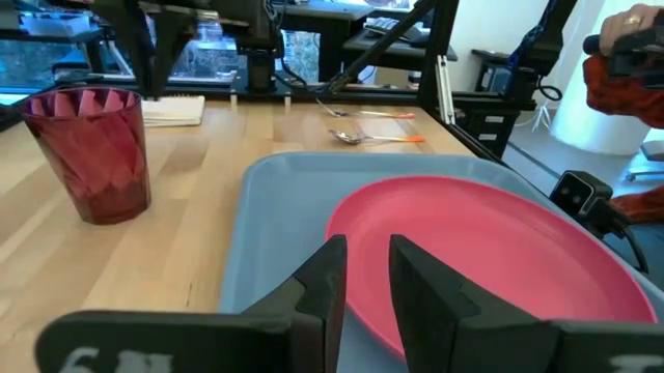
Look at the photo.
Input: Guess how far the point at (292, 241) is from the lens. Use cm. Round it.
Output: 33 cm.
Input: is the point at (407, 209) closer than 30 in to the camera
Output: Yes.
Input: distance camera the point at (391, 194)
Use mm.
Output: 369 mm.
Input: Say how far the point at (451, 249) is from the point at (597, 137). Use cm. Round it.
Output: 347 cm.
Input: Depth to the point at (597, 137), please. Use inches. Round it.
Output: 116 in.
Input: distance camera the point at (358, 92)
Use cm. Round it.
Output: 78 cm.
